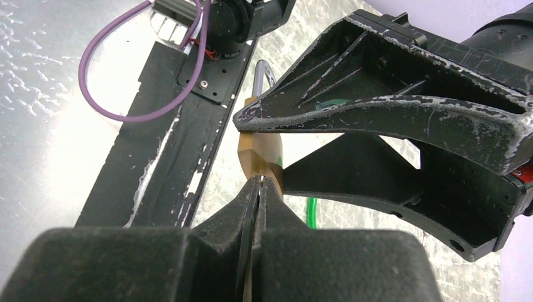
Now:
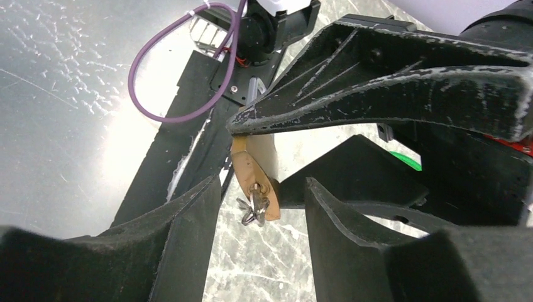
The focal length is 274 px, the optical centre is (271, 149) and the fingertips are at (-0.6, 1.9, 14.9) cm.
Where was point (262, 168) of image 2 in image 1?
[267, 163]
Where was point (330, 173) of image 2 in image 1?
[333, 164]
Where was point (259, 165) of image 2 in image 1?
[264, 160]
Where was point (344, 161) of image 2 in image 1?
[346, 153]
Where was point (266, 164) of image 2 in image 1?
[271, 161]
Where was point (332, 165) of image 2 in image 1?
[335, 156]
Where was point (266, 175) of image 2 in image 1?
[270, 169]
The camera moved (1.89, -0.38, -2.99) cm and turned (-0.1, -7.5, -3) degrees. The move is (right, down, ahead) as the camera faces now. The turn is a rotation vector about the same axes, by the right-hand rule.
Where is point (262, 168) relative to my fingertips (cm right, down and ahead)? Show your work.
Same point in image 1: (267, 163)
Lens distortion: small
Corrected for the turn = (267, 163) rotated by (0.1, 7.5, 3) degrees = (302, 163)
Parallax in x = 302 - 262 = 40 px
Pixels from centre = 302 - 271 = 31 px
Depth = (focal length * move right - pixels from centre * move ahead) / parallax = (274 * 1.89 - 31 * (-2.99)) / 40 = (517.86 - (-92.69)) / 40 = 610.55 / 40 = 15.3 cm
Right of the camera = (x - centre x) * depth / focal length = (262 - 271) * 15.3 / 274 = -0.5 cm
Down from the camera = (y - centre y) * depth / focal length = (168 - 149) * 15.3 / 274 = 1.1 cm
Offset = (right, down, depth) - fingertips = (-0.5, 1.1, 15.3) - (-0.6, 1.9, 14.9) = (0.1, -0.8, 0.4) cm
Between the fingers? maybe
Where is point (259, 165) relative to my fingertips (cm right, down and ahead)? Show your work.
Same point in image 1: (264, 160)
Lens distortion: small
Corrected for the turn = (264, 160) rotated by (0.1, 7.5, 3) degrees = (299, 160)
Parallax in x = 299 - 259 = 40 px
Pixels from centre = 299 - 271 = 28 px
Depth = (focal length * move right - pixels from centre * move ahead) / parallax = (274 * 1.89 - 28 * (-2.99)) / 40 = (517.86 - (-83.72)) / 40 = 601.58 / 40 = 15.0 cm
Right of the camera = (x - centre x) * depth / focal length = (259 - 271) * 15.0 / 274 = -0.7 cm
Down from the camera = (y - centre y) * depth / focal length = (165 - 149) * 15.0 / 274 = 0.9 cm
Offset = (right, down, depth) - fingertips = (-0.7, 0.9, 15.0) - (-0.6, 1.9, 14.9) = (-0.1, -1.0, 0.1) cm
Between the fingers? maybe
